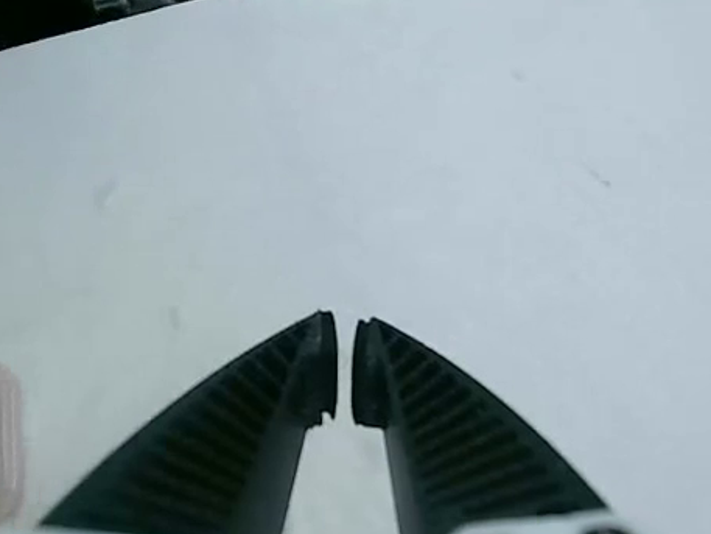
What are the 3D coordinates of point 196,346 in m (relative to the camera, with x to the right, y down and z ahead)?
(-0.065, 0.032, 0.292)

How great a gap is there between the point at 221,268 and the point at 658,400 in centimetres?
18.8

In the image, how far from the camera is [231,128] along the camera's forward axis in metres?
0.37

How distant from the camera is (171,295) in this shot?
1.011 ft

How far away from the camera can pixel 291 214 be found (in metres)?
0.33

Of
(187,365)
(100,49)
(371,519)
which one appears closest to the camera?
(371,519)

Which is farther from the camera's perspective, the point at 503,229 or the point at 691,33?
the point at 691,33

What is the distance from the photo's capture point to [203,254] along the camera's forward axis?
320mm

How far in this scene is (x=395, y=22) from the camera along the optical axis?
1.356 feet

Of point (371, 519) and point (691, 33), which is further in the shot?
point (691, 33)

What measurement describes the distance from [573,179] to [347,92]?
0.13 meters

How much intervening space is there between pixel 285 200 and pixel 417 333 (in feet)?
0.32

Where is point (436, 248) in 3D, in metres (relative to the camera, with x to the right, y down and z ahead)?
(0.036, -0.008, 0.314)

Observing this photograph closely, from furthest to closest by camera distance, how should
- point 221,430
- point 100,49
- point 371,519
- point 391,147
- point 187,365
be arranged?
point 100,49
point 391,147
point 187,365
point 371,519
point 221,430

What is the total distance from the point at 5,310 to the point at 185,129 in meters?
0.12

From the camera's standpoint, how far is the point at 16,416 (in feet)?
0.91

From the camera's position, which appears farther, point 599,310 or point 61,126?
point 61,126

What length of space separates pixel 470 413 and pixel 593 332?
19.3 centimetres

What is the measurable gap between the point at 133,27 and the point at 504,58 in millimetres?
225

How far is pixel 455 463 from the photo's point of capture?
3.82 inches

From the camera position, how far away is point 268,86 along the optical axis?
38.7cm

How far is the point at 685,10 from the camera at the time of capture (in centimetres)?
40.2

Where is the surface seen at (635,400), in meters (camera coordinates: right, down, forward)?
(0.106, 0.051, 0.266)
